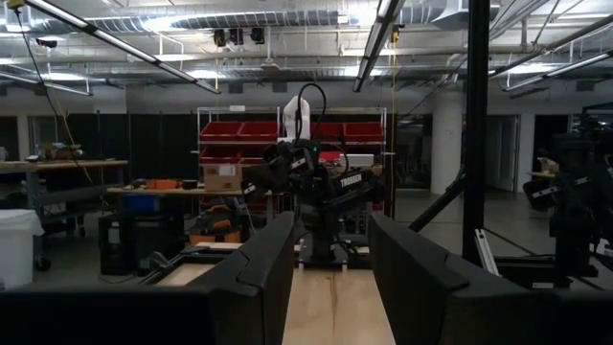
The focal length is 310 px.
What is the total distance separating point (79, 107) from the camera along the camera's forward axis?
15.117 ft

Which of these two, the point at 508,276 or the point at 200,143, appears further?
the point at 200,143

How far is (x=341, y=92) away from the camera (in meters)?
4.805

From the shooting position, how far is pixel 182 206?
3.037m

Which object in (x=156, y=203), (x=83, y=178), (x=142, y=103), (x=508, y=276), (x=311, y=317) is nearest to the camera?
(x=311, y=317)

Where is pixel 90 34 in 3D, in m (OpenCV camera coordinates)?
(-2.380, -1.543, 3.340)

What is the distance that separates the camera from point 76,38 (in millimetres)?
4035

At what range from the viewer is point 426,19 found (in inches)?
124.24

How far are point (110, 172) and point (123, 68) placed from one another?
1852 millimetres

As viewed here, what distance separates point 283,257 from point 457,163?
5.205 meters

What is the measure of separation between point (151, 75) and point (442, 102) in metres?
4.413

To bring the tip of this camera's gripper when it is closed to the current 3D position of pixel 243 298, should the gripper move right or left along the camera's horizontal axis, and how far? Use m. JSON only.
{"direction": "left", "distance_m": 0.021}

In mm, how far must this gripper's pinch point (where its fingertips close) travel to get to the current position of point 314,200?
649

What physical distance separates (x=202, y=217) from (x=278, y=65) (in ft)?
8.304

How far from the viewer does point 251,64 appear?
4.460 m

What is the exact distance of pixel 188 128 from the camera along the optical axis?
12.240 feet

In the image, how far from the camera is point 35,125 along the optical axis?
4.251 m

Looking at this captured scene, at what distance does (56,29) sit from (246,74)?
2.258 m

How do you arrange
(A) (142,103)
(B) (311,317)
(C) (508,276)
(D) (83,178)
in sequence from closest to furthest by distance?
(B) (311,317), (C) (508,276), (D) (83,178), (A) (142,103)

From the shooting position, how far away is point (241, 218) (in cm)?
302.9

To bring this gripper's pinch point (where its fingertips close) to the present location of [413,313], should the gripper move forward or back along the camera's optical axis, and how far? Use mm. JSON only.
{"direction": "back", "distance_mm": 37}

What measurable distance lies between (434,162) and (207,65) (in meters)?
3.693

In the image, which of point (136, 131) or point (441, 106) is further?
point (441, 106)

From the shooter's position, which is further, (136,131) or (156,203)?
(136,131)

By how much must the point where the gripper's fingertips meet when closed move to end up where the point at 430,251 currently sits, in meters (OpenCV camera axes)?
(0.019, -0.001, -0.035)

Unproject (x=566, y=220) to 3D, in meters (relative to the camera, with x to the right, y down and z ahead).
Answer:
(0.586, 0.103, 0.698)

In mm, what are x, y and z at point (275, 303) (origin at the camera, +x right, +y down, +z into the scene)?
(-8, 29, 71)
